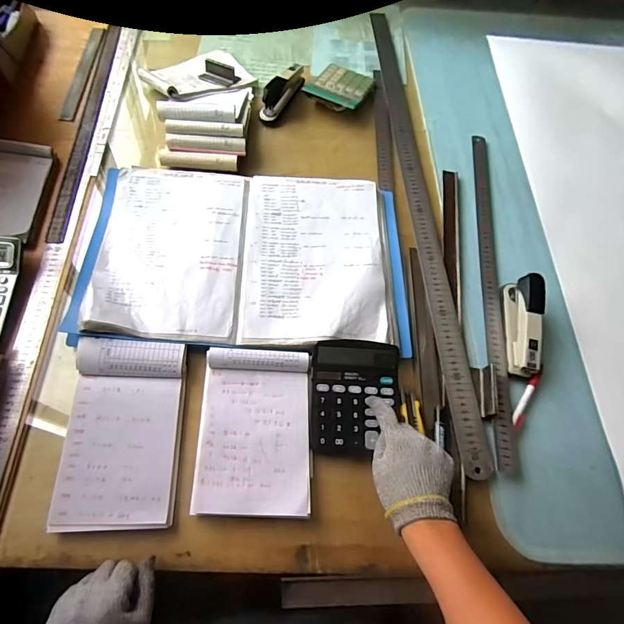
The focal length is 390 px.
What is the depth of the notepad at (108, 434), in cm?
49.2
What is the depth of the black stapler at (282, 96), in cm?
75.6
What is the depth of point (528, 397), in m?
0.529
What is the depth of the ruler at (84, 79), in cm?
81.5
